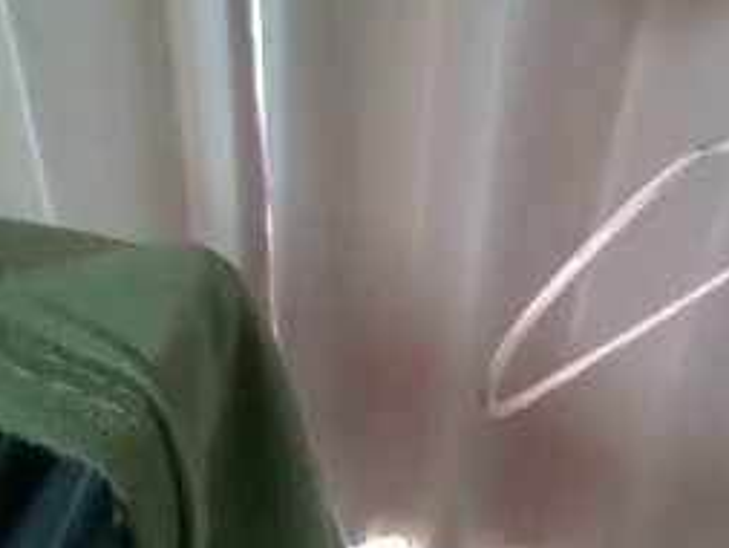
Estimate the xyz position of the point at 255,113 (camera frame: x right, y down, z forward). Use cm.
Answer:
(-8.0, -12.1, 75.3)

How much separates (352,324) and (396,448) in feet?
0.587

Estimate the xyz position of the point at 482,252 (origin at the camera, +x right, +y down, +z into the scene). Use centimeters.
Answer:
(9.8, -1.7, 76.3)

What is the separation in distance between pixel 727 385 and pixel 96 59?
0.565 metres

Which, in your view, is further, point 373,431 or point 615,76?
point 373,431

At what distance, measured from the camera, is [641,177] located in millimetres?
657

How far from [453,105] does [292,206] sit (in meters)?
0.186

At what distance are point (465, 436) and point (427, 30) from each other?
0.432 m

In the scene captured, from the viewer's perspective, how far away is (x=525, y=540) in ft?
3.298

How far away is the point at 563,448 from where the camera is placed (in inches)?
34.69

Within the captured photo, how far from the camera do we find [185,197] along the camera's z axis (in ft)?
2.778

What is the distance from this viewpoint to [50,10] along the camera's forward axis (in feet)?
2.536

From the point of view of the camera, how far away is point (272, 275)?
0.886m

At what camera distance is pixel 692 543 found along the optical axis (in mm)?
894

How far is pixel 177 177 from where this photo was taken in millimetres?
838

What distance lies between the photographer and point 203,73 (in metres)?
0.733

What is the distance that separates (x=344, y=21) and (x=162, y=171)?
24.1 centimetres

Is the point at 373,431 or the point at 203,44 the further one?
the point at 373,431

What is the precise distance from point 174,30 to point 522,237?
0.297 m

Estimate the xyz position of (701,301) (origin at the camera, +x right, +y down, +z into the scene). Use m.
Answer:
(0.263, 0.021, 0.706)
